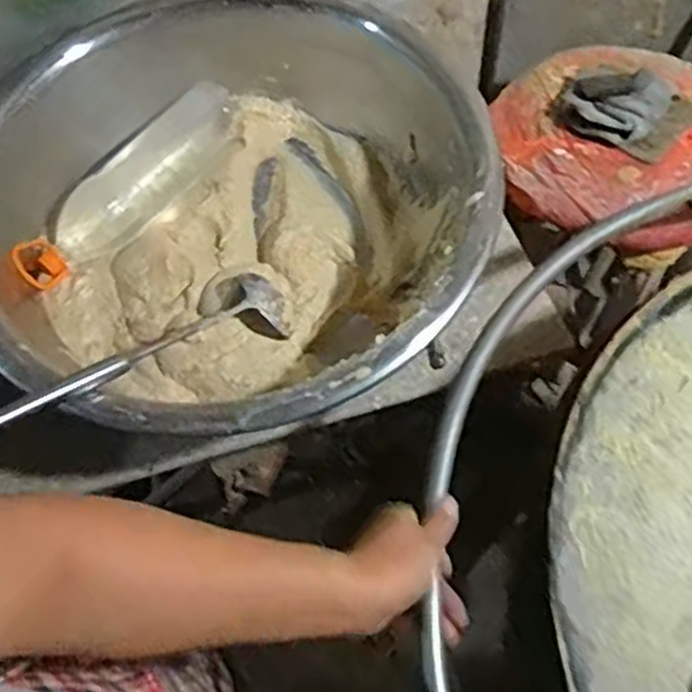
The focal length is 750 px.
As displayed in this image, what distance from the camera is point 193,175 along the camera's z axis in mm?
962

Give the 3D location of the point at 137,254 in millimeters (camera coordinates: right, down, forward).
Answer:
(-257, -113, 897)

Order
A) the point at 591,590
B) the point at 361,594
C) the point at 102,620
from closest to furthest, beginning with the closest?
1. the point at 102,620
2. the point at 361,594
3. the point at 591,590

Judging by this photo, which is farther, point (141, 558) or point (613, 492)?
point (613, 492)

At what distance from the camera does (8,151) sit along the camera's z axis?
923 millimetres

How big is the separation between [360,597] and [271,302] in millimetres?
379

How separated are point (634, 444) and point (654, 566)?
0.089 metres

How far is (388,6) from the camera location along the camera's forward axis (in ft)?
3.115

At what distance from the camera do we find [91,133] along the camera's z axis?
96.0 centimetres

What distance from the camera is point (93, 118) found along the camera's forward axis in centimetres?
95.2

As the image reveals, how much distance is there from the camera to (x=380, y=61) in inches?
37.40

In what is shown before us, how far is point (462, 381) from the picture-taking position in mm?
662

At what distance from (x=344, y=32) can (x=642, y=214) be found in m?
0.453

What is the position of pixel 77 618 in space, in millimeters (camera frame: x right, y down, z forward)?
(-142, 141, 407)

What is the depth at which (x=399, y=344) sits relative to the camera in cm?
69.7

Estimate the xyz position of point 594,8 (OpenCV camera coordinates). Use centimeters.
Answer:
(39.1, -53.3, 114.9)

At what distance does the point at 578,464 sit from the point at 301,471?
0.842 meters

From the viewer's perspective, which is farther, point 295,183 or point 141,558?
point 295,183

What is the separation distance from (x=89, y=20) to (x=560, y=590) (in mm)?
831

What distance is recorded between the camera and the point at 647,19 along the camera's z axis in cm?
120.5

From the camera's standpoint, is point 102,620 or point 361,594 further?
point 361,594

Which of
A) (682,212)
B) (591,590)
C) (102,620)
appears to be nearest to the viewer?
(102,620)

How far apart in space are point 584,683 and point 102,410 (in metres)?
0.428
